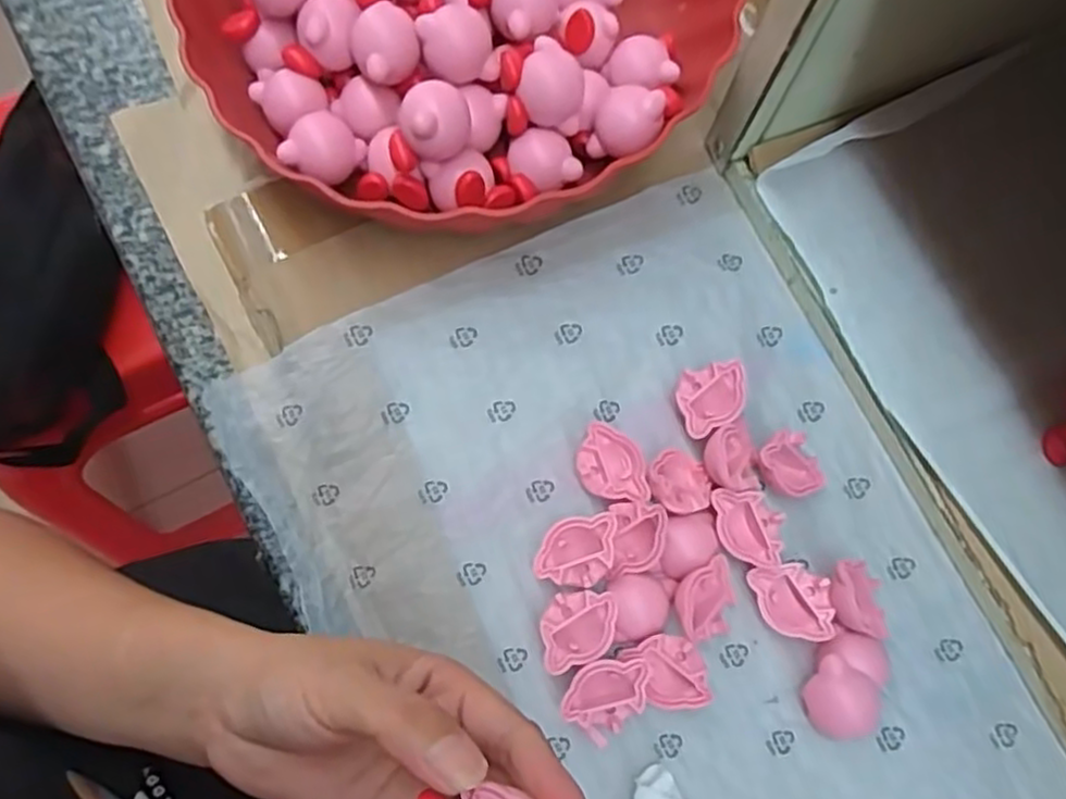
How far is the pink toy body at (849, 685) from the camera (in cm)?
30.8
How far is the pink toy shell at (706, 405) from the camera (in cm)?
33.1
